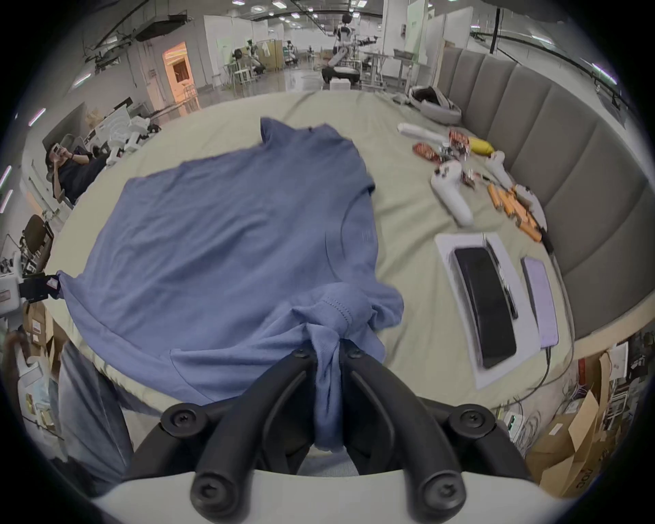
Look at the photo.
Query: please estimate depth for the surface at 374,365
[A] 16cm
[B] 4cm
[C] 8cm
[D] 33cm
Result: C
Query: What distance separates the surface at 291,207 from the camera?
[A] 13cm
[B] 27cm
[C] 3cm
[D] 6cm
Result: B
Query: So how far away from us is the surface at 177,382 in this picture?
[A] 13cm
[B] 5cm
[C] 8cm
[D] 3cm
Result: A
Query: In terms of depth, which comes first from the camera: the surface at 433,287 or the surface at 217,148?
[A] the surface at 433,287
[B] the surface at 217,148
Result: A
